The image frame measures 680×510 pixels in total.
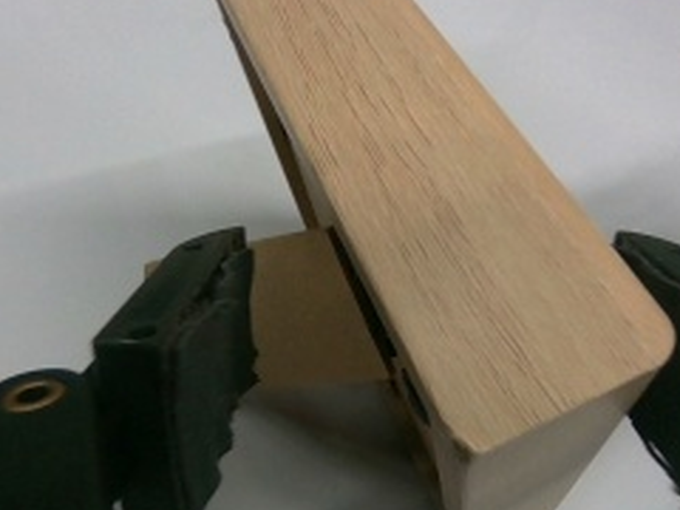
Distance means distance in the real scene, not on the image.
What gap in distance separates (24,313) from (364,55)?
139mm

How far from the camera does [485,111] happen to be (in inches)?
3.43

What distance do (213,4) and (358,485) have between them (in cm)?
24.7

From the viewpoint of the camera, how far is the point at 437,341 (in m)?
0.068

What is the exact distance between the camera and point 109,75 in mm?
260

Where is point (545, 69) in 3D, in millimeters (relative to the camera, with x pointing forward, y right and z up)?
(341, 116, 105)

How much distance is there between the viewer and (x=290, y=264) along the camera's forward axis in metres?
0.133

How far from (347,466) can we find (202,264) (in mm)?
103

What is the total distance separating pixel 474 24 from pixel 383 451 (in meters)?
0.272

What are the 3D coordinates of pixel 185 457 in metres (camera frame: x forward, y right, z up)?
(0.073, -0.018, -0.024)

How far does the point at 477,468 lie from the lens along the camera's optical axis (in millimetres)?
67

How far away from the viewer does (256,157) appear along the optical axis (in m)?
0.246

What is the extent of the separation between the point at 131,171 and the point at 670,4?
0.422m

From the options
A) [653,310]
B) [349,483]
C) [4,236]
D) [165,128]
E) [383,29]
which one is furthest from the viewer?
[165,128]

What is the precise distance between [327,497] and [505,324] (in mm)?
114

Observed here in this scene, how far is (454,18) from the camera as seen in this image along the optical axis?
1.173ft

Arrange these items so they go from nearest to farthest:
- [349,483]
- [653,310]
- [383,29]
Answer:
[653,310]
[383,29]
[349,483]

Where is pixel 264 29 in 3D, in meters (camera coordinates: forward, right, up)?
(0.100, -0.012, 0.036)

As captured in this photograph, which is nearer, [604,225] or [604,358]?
[604,358]

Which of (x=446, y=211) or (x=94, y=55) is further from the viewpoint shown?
(x=94, y=55)

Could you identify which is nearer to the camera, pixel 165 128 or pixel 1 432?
pixel 1 432

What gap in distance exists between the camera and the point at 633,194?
0.924ft

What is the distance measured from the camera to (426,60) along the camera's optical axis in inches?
3.68
